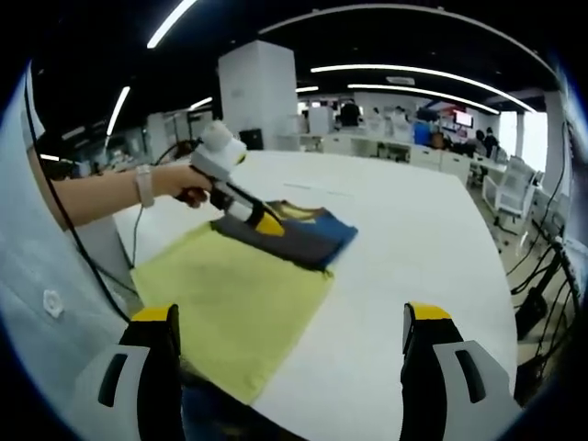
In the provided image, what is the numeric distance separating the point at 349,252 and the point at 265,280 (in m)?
0.169

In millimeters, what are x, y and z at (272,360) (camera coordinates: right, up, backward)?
(-21, -168, -190)

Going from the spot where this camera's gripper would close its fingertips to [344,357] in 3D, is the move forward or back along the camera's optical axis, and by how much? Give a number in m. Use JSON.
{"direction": "forward", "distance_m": 0.058}

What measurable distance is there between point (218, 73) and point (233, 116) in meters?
1.205

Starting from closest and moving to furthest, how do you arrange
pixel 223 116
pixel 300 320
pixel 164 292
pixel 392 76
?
1. pixel 300 320
2. pixel 164 292
3. pixel 223 116
4. pixel 392 76

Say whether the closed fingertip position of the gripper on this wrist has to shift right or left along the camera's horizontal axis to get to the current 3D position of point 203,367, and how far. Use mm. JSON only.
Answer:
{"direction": "left", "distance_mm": 120}

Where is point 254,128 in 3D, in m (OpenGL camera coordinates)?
(-0.599, 1.535, -2.938)

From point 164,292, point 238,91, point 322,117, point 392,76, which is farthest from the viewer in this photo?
point 392,76

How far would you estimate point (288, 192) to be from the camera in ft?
2.149

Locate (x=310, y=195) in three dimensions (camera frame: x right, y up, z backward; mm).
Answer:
(67, 82, -621)

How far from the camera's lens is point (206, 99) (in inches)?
184.35

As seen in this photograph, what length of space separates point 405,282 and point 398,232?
0.510 ft

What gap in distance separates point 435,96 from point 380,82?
191.4cm

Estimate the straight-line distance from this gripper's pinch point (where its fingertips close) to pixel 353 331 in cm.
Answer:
14.7

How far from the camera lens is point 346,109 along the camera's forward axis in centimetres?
383.8

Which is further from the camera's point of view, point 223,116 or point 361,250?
point 223,116

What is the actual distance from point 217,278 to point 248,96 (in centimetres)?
325.2

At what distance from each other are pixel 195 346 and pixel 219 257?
197 mm

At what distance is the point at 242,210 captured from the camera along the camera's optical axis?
234 mm

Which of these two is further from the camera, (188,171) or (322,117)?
(322,117)

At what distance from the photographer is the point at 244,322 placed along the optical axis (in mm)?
241

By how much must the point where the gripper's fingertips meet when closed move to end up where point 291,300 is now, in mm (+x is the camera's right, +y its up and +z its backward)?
(-9, -64, -146)

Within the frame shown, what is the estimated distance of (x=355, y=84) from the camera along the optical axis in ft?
16.424

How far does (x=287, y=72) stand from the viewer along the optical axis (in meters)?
2.823

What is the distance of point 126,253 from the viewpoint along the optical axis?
39.7 cm

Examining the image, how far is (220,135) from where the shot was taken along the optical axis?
23.7 cm

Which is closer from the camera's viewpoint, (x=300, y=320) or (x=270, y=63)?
(x=300, y=320)
